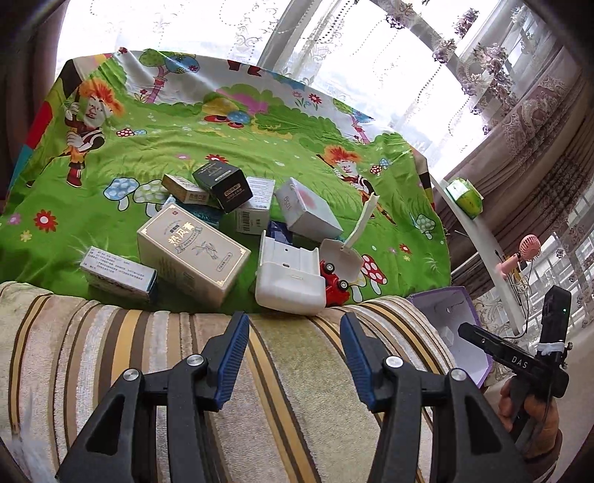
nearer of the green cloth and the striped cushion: the striped cushion
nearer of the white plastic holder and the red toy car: the white plastic holder
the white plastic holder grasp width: 6.4cm
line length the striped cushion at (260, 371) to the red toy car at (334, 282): 15.0cm
